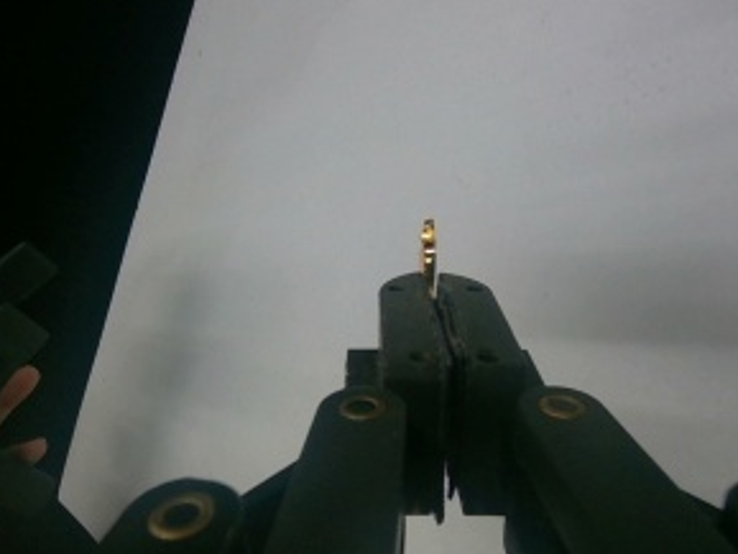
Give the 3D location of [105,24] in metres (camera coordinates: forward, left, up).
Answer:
(0.542, 0.253, 0.244)

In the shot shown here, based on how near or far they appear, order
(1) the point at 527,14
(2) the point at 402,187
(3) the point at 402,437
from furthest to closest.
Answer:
(2) the point at 402,187 → (1) the point at 527,14 → (3) the point at 402,437

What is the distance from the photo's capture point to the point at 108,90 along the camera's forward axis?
0.546 metres

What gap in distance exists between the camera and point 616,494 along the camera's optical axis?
0.055 meters

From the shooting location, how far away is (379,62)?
0.881 ft

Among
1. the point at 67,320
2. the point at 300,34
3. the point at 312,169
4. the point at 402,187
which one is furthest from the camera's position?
the point at 67,320

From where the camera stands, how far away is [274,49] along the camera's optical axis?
0.364 meters

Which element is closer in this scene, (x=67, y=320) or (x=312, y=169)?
(x=312, y=169)

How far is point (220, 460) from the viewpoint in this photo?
0.291 m

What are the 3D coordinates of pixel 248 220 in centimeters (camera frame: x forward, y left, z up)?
(33.2, 7.1, 3.3)

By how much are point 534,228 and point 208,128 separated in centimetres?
31.2

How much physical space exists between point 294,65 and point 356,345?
0.632ft

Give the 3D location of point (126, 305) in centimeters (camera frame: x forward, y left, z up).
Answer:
(46.6, 20.2, -2.4)

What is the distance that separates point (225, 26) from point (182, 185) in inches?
5.18

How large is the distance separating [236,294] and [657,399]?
0.239m

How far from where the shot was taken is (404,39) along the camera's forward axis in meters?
0.257

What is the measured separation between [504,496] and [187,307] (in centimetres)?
32.3

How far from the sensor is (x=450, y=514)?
175 mm

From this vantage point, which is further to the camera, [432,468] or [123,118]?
[123,118]

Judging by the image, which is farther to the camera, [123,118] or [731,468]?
[123,118]

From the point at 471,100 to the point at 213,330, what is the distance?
0.667 feet

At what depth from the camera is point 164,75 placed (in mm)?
571

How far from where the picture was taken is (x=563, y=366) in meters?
0.159
